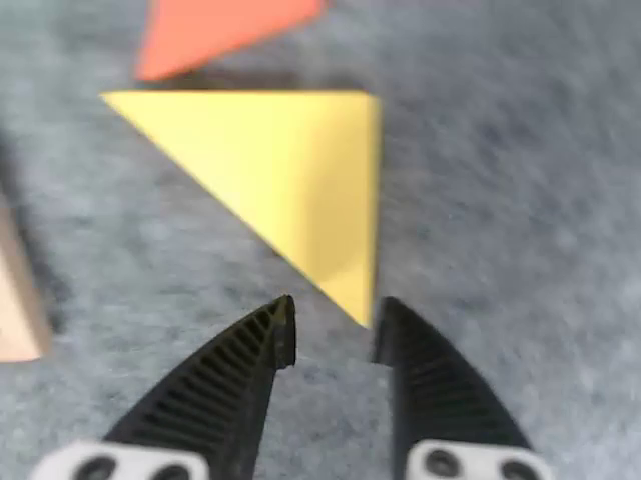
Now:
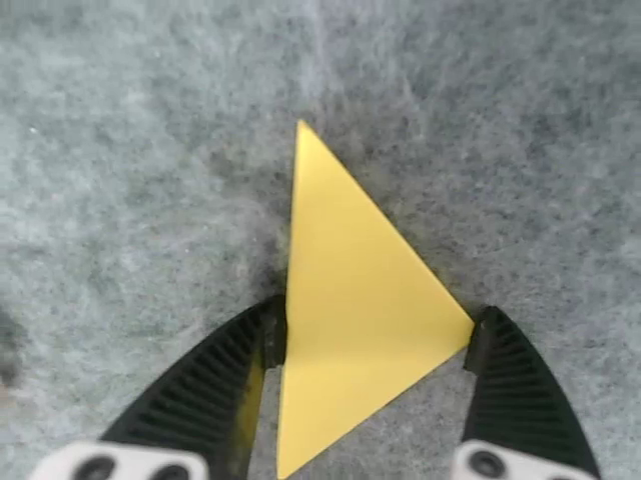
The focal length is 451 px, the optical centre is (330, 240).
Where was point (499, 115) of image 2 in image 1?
[459, 129]
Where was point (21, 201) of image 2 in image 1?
[76, 181]
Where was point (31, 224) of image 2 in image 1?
[83, 200]
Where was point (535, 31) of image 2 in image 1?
[488, 65]
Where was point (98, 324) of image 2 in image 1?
[132, 283]
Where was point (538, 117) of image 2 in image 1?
[490, 132]
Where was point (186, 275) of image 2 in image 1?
[206, 246]
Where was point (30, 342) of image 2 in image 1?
[74, 296]
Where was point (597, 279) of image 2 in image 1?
[536, 263]
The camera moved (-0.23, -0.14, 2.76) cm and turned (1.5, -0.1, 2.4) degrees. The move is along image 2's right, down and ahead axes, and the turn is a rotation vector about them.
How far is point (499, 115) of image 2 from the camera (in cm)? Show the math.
Same point in image 1: (459, 129)
Lens distortion: small
Corrected for the turn = (459, 129) rotated by (-1.5, 0.1, -2.4) degrees = (455, 136)
Parallax in x = 455 - 499 = -44 px
Pixels from centre = 455 - 330 = 125 px
Depth = (focal length × move right - pixels from centre × move ahead) / parallax = (451 × (-0.23) - 125 × 2.76) / (-44) = (-103.73 - 345) / (-44) = -448.73 / (-44) = 10.2 cm
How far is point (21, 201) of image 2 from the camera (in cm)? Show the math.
Same point in image 1: (76, 181)
Lens distortion: small
Corrected for the turn = (76, 181) rotated by (-1.5, 0.1, -2.4) degrees = (76, 204)
Parallax in x = 76 - 21 = 55 px
Pixels from centre = 76 - 330 = -254 px
Depth = (focal length × move right - pixels from centre × move ahead) / parallax = (451 × (-0.23) - (-254) × 2.76) / 55 = (-103.73 - (-701.04)) / 55 = 597.31 / 55 = 10.9 cm
